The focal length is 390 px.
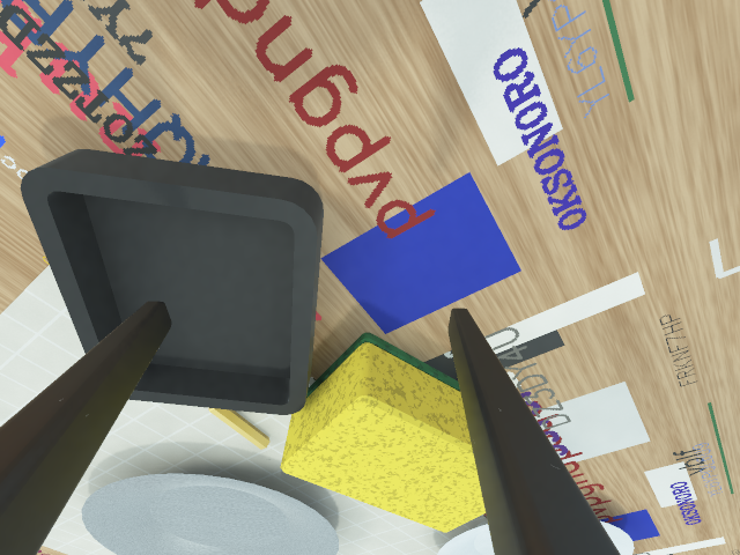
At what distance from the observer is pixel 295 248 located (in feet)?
0.454

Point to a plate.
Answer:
[204, 518]

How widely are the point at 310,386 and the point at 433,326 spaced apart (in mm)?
76

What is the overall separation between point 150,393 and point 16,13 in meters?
0.153

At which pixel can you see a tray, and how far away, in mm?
(189,271), 166 mm

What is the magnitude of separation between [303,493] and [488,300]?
20.6cm

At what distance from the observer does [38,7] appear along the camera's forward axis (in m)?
0.116

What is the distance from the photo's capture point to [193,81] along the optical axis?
0.127 metres

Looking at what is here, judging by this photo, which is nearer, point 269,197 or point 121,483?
point 269,197

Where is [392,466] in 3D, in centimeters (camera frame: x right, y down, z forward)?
(1.1, 9.0, 18.3)

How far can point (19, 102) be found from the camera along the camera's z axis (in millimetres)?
131

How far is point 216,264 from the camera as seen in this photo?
0.163 metres

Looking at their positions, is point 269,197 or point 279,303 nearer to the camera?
point 269,197

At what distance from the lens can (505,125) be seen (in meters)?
0.133

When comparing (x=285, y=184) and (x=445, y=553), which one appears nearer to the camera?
(x=285, y=184)

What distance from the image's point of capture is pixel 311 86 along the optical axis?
12.7 centimetres

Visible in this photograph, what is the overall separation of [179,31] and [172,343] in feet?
0.447

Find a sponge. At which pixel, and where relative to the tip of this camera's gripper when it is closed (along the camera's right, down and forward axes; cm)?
(387, 437), offset (2.6, 5.9, 5.8)

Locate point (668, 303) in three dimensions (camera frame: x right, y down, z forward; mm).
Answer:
(136, 12, 175)

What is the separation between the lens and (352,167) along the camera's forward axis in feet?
0.466
